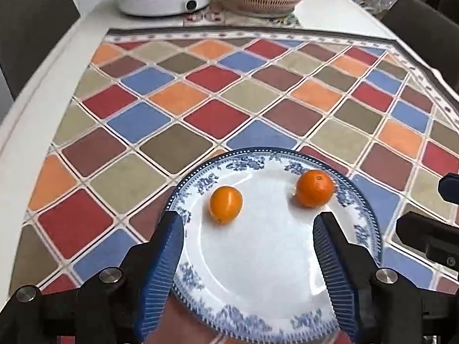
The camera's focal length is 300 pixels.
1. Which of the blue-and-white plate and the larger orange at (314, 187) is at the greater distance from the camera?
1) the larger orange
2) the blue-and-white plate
1)
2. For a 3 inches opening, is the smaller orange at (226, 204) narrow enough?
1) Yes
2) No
1)
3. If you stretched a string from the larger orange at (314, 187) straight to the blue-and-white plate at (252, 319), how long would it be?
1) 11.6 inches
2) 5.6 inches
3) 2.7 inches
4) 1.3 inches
2)
